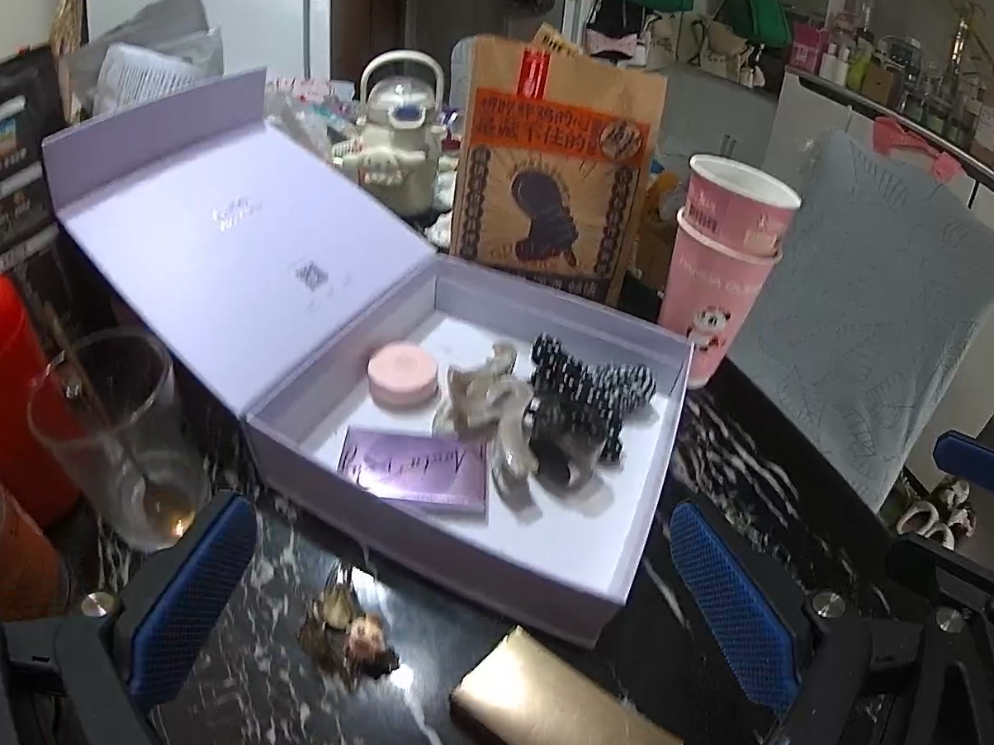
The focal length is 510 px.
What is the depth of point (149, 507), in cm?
22.5
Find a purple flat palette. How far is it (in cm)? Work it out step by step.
Position in the image: (415, 471)
Edges: (339, 461), (486, 480)
Size in the image = √((486 − 339)² + (480 − 461)²) = 148 px
Real size ≈ 9.0 cm
Distance = focal length × real size ÷ size in the image = 510 × 9.0 ÷ 148 = 31.0 cm
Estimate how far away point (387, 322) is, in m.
0.380
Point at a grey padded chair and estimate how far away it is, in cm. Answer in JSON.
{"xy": [873, 319], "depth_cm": 64.1}
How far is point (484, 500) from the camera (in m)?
0.285
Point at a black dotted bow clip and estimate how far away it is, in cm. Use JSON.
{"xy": [585, 398], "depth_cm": 32.6}
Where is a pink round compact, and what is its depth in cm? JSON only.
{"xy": [402, 373], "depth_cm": 35.5}
